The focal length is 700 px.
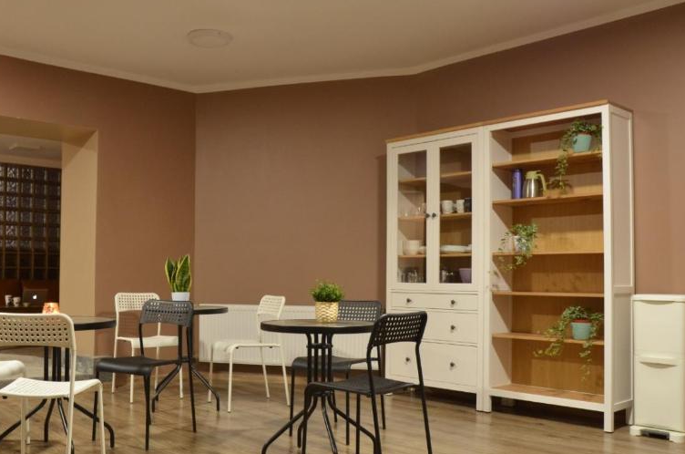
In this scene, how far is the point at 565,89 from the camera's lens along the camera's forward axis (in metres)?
5.21

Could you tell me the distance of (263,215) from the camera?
21.7ft

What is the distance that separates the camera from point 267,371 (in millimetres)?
6475

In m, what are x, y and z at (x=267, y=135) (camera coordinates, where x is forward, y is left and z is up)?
(6.64, 0.71, 0.87)

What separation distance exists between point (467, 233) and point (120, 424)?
9.09ft

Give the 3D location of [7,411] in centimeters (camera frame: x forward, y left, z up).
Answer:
(477, 234, -129)

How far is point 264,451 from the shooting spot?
346 cm

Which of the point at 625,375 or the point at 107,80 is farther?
the point at 107,80

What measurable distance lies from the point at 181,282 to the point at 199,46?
1941 mm

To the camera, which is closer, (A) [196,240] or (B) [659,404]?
(B) [659,404]

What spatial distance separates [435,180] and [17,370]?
3.20 m

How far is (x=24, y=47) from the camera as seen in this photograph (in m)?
5.52

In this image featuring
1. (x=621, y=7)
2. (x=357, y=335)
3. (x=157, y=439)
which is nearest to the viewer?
(x=157, y=439)

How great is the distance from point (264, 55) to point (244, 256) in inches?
75.3

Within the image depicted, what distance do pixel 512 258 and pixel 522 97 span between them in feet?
4.12

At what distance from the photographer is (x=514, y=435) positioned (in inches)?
169

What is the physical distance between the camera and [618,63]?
497 centimetres

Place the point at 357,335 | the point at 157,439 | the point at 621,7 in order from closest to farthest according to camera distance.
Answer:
the point at 157,439
the point at 621,7
the point at 357,335

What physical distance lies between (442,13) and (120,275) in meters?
3.55

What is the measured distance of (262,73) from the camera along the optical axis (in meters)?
6.37

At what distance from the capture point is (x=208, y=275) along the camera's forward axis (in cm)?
675

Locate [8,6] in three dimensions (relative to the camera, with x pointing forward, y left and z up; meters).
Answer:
(4.70, 2.27, 1.50)

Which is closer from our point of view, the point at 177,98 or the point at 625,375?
the point at 625,375
